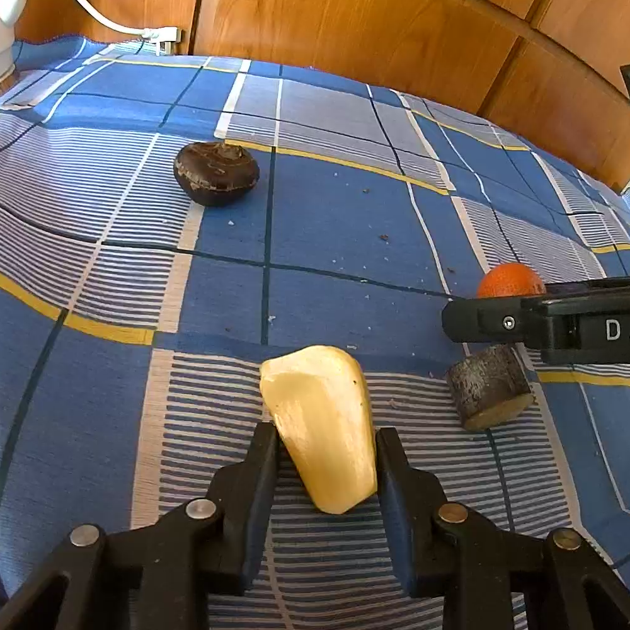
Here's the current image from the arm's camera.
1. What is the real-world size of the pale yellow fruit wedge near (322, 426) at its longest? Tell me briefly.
In real life, the pale yellow fruit wedge near (322, 426) is about 4.7 cm long.
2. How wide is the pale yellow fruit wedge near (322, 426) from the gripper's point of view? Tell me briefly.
The pale yellow fruit wedge near (322, 426) is approximately 2.6 cm in width.
